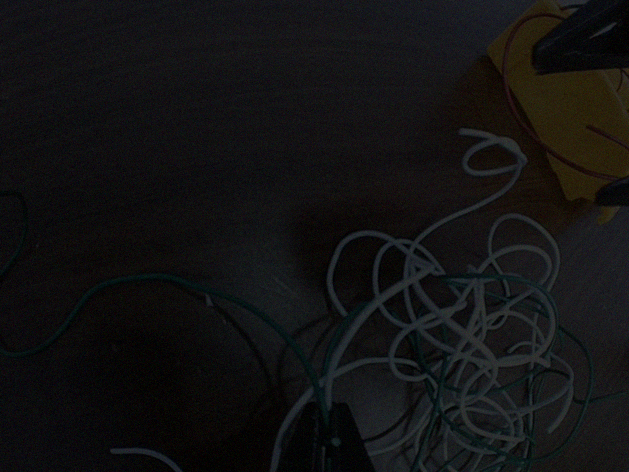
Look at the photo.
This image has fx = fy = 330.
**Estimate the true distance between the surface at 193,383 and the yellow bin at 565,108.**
28.0 centimetres

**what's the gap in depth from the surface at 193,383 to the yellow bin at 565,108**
8.4 centimetres

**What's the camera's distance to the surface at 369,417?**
11.7 centimetres

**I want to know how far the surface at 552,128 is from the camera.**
20.0 centimetres

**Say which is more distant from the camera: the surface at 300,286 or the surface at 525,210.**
The surface at 525,210

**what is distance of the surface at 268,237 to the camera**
12.4 centimetres

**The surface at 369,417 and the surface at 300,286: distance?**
5.9 centimetres

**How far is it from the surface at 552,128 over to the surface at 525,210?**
8.4 centimetres

